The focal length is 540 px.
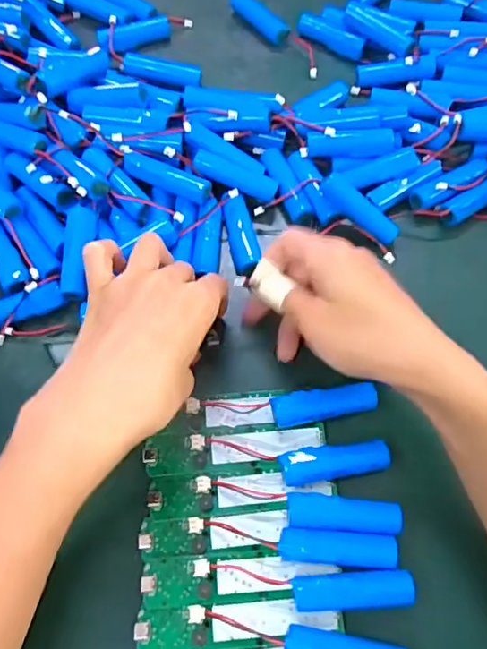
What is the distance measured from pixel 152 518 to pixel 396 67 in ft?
1.353

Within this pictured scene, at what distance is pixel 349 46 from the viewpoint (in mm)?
488

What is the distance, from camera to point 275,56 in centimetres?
49.7

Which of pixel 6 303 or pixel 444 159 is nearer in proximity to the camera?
pixel 6 303

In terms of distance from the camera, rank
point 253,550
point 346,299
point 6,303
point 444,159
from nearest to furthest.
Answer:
point 346,299
point 253,550
point 6,303
point 444,159

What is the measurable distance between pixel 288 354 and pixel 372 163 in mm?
170

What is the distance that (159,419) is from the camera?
0.914 ft

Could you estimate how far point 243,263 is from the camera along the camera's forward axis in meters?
0.399

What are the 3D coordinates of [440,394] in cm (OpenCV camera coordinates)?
(9.9, 3.5, 27.0)

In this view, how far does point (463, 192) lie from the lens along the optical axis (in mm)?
413

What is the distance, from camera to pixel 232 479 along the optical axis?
13.43 inches

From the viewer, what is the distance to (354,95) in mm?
474

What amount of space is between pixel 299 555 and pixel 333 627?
4.5 centimetres

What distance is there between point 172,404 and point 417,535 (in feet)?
0.567

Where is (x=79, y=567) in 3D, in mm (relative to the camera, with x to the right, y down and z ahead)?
(-102, 151, 338)

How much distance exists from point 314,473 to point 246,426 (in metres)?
0.054

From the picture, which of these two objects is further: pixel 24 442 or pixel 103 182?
pixel 103 182

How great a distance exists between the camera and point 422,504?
331 mm

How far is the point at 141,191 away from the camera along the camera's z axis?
40.9 centimetres

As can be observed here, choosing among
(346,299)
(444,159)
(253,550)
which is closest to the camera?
(346,299)

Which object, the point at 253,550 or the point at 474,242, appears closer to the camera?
the point at 253,550

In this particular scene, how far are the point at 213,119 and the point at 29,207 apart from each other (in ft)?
0.513

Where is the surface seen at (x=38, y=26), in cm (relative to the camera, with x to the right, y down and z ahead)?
(-18.6, -26.9, 48.8)
